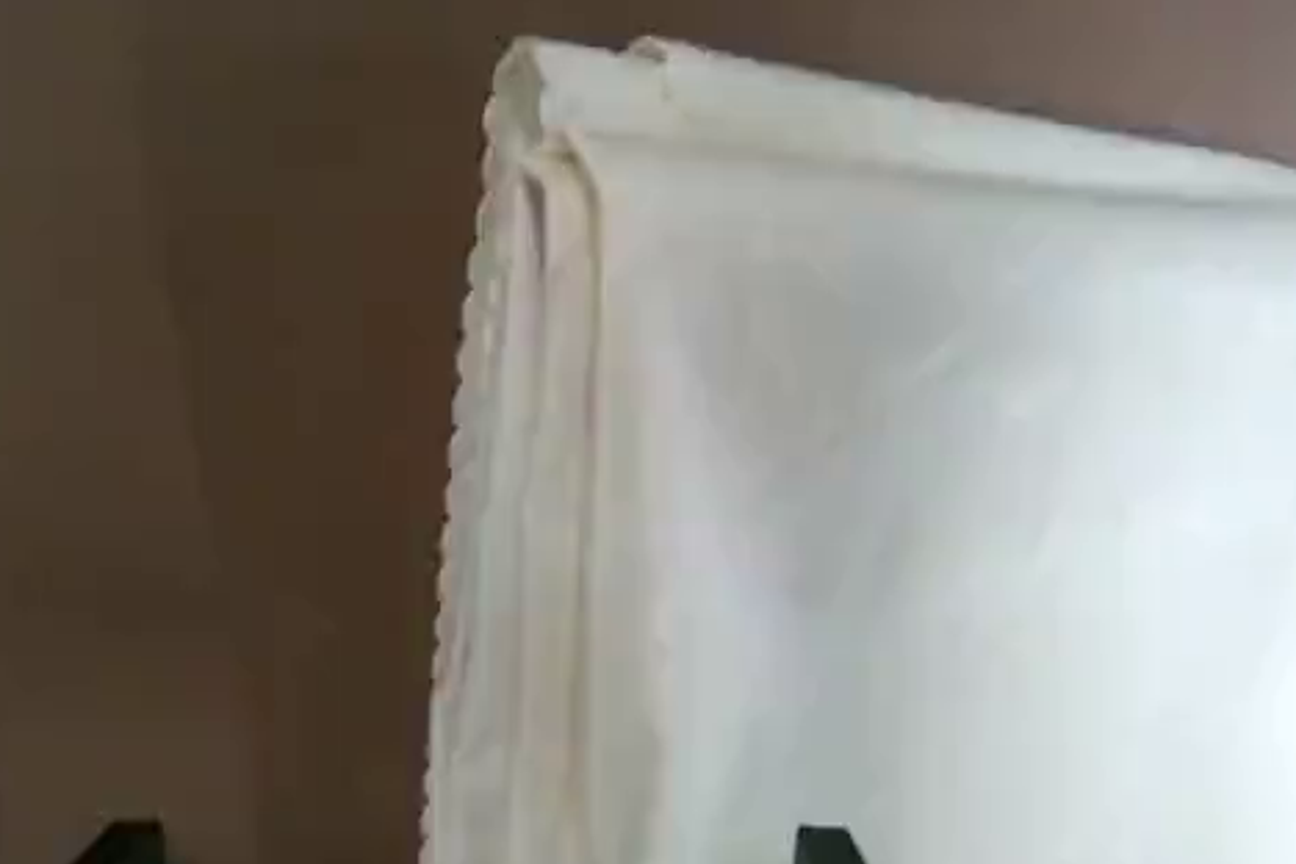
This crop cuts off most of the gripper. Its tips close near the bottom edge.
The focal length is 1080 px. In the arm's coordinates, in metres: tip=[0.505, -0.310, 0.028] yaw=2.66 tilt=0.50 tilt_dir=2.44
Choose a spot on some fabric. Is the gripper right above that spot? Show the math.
Fabric: pixel (937, 491)
Spot straight below the gripper: (452, 801)
Gap right in the picture ≈ 0.097 m
Gap up in the picture ≈ 0.039 m
Picture right, in the arm's axes = (cos(yaw), sin(yaw)) = (cos(2.66), sin(2.66)) = (-0.886, 0.463)
Picture up, in the arm's axes = (-sin(yaw), cos(yaw)) = (-0.463, -0.886)
Move = gap right * picture right + gap up * picture up = 0.097 * (-0.886, 0.463) + 0.039 * (-0.463, -0.886) = (-0.104, 0.010) m
Goal = tip + move = (0.505, -0.310) + (-0.104, 0.010) = (0.401, -0.300) m
Length of the move = sqrt((-0.104)^2 + 0.010^2) = 0.104 m
Lined up (within 0.02 m)? 0.104 >= 0.02, so no
